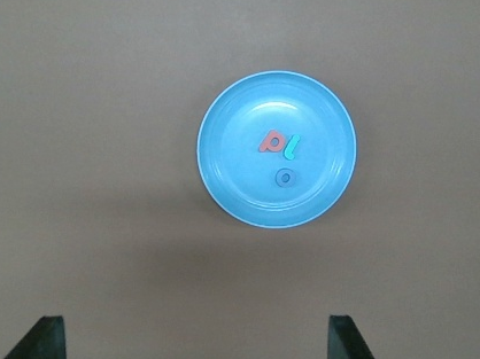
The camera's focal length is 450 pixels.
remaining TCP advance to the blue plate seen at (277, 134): 41 centimetres.
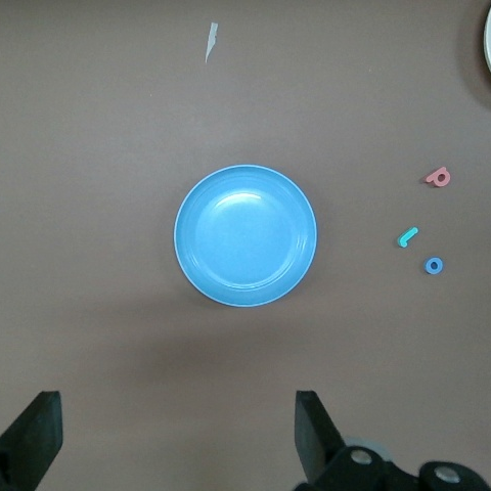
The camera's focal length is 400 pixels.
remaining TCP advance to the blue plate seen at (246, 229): 41 centimetres.
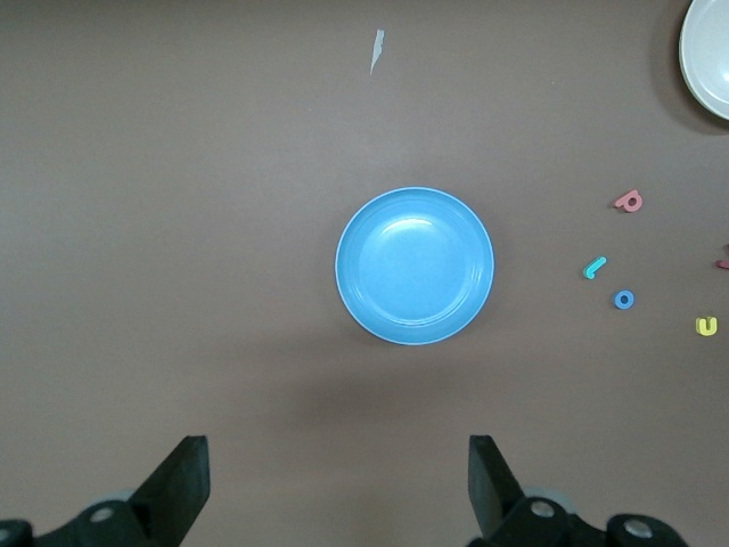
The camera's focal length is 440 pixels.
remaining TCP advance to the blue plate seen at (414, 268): 41 centimetres.
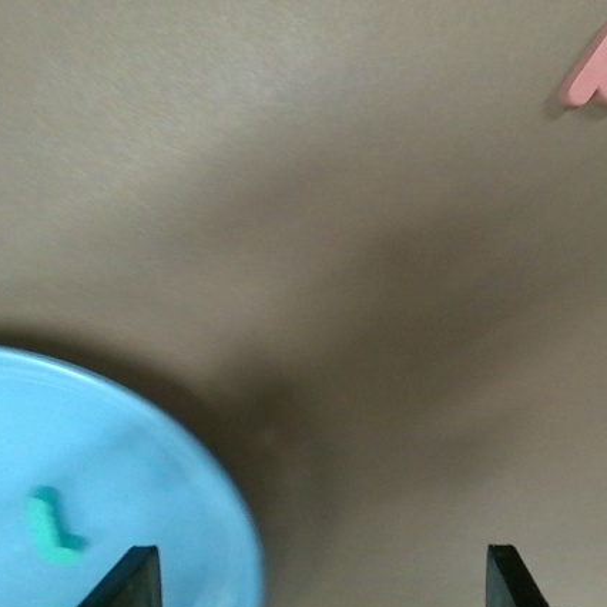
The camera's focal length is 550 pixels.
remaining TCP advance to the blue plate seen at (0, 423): 4 centimetres.
